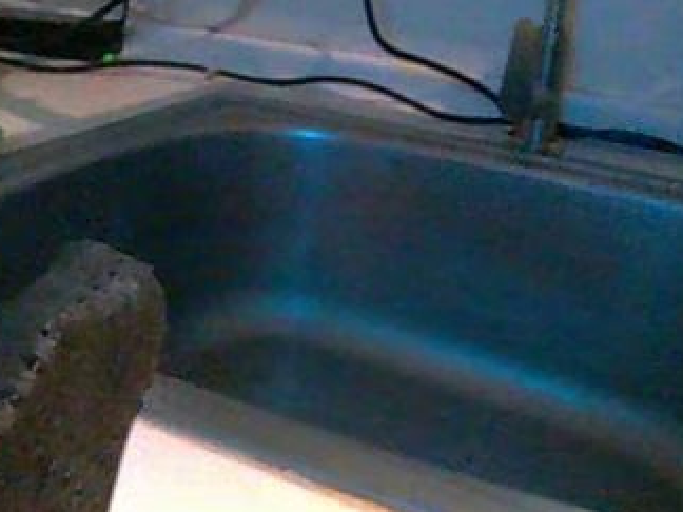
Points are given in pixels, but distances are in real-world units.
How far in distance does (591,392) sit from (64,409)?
1.830 ft

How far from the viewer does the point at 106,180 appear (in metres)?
0.551

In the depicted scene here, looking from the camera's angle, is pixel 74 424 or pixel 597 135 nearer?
pixel 74 424

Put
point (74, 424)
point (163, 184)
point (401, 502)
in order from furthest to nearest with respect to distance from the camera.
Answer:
point (163, 184) > point (401, 502) > point (74, 424)

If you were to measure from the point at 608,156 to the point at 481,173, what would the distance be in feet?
0.326

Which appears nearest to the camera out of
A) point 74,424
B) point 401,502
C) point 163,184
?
point 74,424

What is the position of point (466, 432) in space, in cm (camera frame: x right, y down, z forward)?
(8.5, 12.0, 58.0)

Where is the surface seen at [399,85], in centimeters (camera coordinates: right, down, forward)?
(4.8, -14.2, 69.2)

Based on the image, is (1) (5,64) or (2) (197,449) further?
(1) (5,64)

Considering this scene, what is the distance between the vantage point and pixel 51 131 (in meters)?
0.577

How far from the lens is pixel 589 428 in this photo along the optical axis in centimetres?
58.1

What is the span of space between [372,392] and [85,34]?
427 millimetres

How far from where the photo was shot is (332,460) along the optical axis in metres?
0.264

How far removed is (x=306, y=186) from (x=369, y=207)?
0.167 ft

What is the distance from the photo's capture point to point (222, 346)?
25.48 inches

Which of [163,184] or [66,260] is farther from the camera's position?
[163,184]

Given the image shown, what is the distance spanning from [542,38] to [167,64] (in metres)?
0.329

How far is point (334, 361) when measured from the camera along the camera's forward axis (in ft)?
2.117

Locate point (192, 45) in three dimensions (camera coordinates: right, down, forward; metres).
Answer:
(-0.136, -0.194, 0.771)

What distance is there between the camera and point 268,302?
2.194 feet

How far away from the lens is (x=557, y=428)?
584 millimetres

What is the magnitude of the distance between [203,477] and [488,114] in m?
0.469

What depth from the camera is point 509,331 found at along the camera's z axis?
61.3 centimetres
